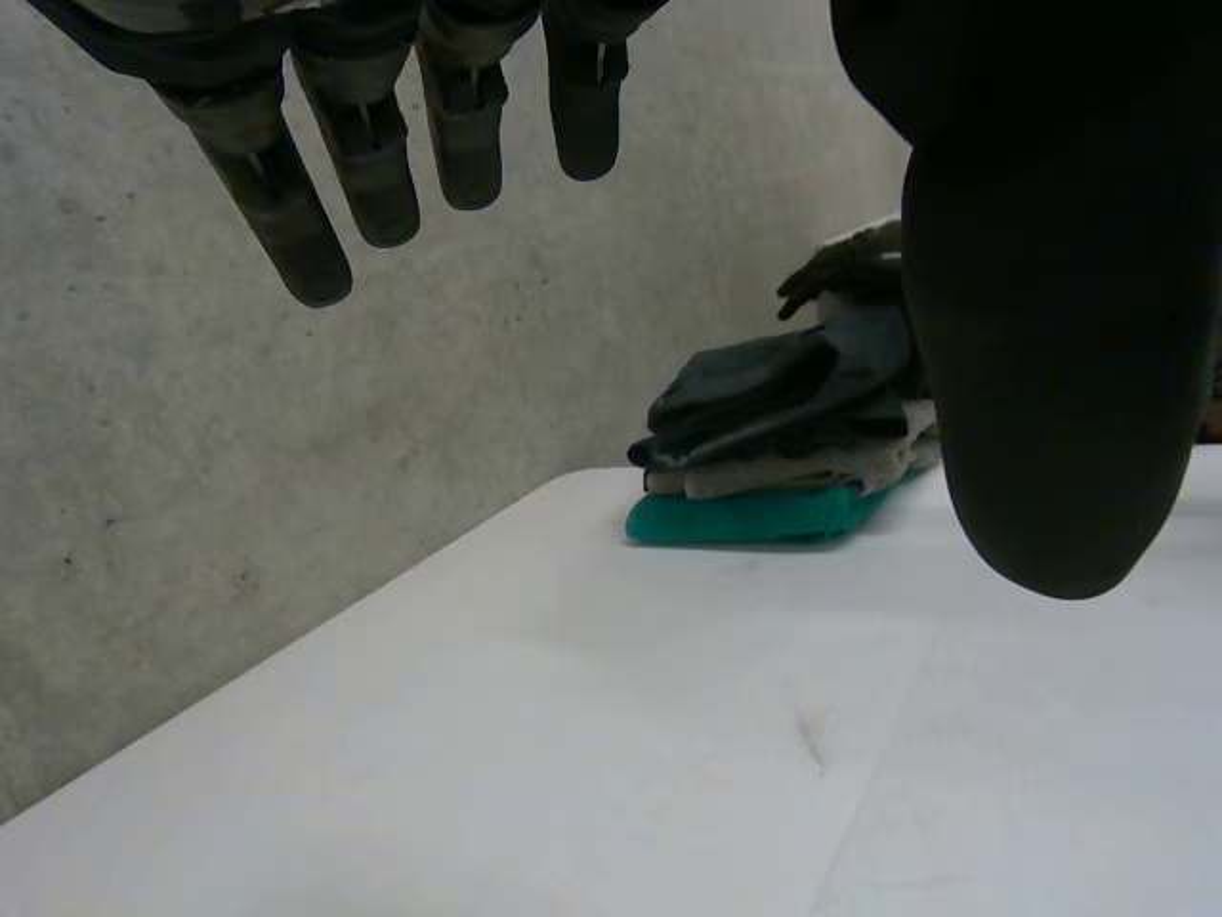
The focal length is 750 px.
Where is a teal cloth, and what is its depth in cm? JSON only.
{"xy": [755, 516], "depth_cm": 59.7}
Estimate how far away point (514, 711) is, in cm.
48.3
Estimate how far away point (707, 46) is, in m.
1.323
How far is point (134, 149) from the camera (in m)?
0.602
